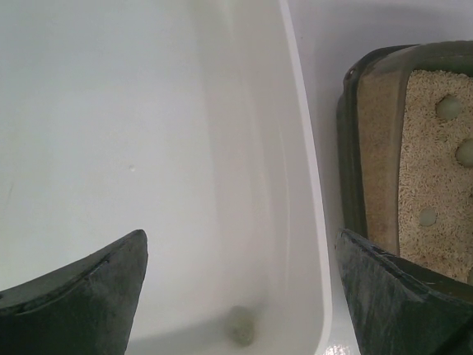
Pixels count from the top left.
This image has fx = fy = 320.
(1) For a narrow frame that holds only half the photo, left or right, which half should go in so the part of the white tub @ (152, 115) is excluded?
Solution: right
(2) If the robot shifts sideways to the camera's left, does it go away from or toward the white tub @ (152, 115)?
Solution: toward
